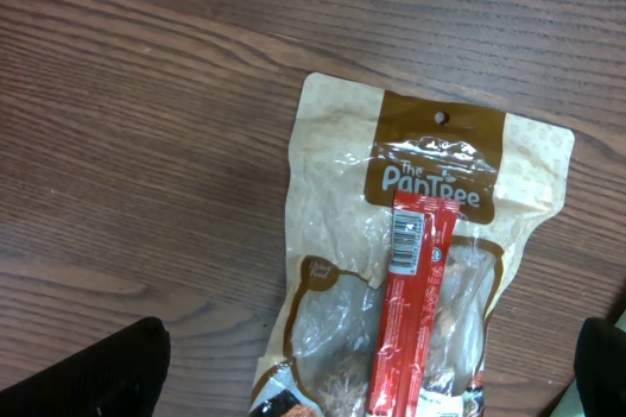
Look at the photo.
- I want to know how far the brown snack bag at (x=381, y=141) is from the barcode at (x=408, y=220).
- 4.3 cm
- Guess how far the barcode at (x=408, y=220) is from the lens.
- 19.6 cm
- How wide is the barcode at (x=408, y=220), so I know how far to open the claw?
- 1.5 cm
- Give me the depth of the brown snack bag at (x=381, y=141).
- 20.2 cm
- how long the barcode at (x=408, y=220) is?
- 3.2 cm
